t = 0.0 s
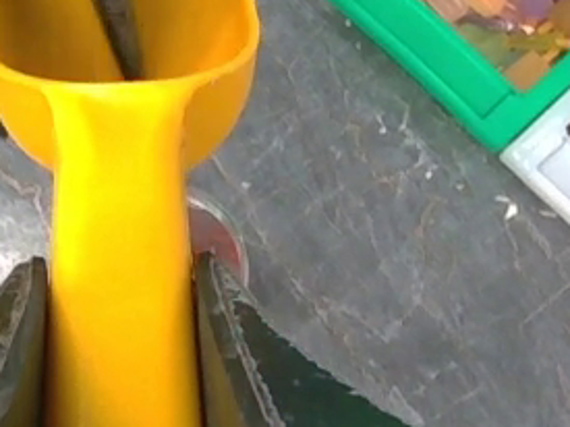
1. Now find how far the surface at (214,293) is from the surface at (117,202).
0.8 in
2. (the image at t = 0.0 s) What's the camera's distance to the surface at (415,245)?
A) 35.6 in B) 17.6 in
B) 17.6 in
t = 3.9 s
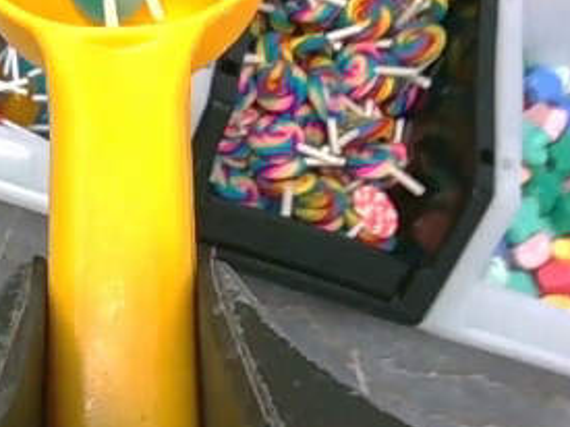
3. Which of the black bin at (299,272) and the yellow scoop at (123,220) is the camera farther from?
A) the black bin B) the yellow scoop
A) the black bin
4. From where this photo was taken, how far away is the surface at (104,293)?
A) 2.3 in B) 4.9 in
B) 4.9 in
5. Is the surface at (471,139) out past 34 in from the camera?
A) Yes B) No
B) No
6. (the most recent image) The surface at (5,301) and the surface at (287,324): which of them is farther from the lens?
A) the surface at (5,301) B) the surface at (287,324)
B) the surface at (287,324)
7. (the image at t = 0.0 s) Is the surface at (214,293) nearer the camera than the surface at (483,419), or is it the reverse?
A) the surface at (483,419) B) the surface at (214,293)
B) the surface at (214,293)
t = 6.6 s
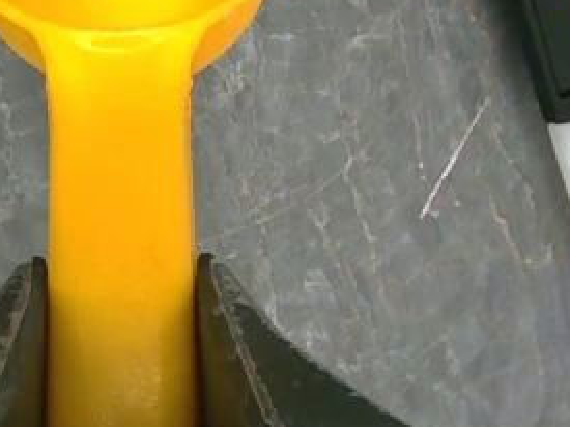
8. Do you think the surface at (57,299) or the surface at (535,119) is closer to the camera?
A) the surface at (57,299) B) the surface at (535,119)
A) the surface at (57,299)
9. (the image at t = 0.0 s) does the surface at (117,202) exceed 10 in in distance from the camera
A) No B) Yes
A) No
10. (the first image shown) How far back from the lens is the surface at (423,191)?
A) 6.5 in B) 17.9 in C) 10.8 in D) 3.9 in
B) 17.9 in
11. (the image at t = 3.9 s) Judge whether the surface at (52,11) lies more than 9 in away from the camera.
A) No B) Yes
A) No
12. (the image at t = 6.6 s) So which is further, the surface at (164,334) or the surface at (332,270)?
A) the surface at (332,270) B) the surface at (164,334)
A) the surface at (332,270)
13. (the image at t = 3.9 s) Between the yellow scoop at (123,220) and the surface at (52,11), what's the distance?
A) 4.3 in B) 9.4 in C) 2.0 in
C) 2.0 in
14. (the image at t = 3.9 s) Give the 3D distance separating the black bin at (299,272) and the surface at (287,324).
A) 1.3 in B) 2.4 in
A) 1.3 in
